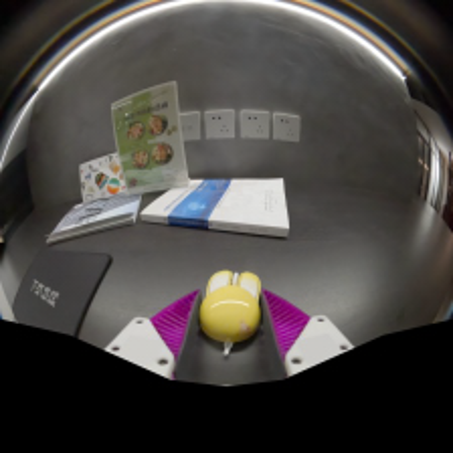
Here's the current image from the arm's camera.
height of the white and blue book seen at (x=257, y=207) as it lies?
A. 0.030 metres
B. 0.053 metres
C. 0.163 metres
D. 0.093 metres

A. 0.030 metres

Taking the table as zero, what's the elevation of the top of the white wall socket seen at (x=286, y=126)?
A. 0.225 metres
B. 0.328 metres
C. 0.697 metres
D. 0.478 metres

A. 0.225 metres

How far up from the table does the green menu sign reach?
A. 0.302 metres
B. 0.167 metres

A. 0.302 metres

